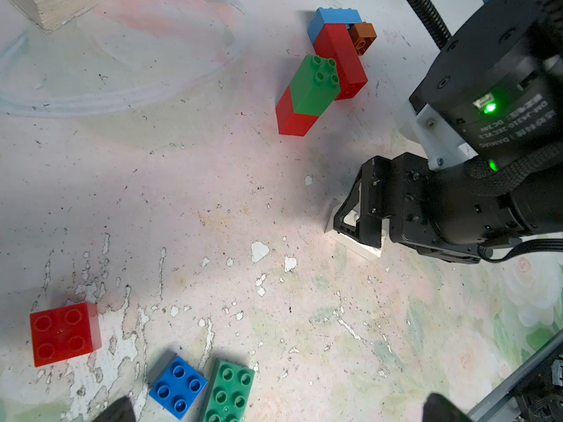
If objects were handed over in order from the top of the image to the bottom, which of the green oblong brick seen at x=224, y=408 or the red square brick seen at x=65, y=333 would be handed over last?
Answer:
The green oblong brick
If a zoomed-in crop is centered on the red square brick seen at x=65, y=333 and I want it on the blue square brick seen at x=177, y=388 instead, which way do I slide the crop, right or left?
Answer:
Right
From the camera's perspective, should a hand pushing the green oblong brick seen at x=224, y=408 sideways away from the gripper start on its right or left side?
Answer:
Right
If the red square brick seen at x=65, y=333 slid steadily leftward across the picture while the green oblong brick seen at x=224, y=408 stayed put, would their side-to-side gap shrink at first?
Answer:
No
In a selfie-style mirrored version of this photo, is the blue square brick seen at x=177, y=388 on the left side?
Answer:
No
